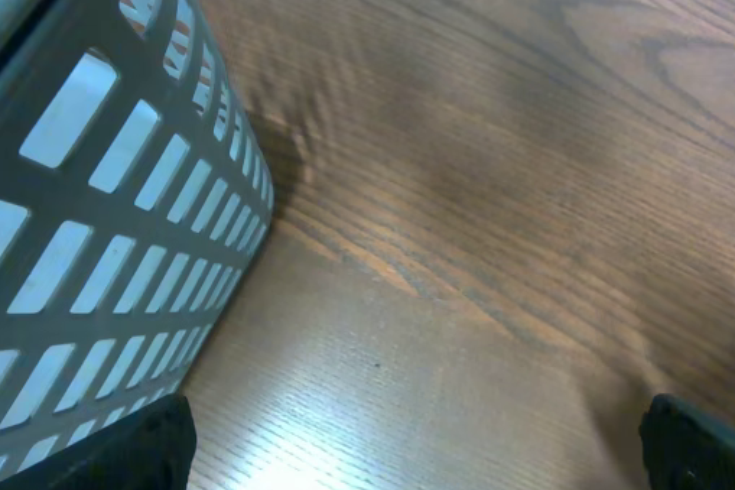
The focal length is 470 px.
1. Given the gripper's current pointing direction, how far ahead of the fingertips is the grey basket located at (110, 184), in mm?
49
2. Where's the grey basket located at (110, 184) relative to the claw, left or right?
left
